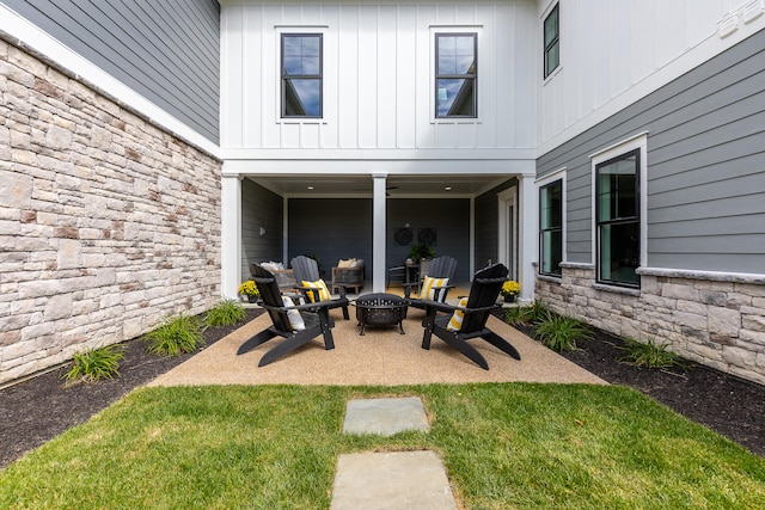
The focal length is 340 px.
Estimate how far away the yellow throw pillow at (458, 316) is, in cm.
379.6
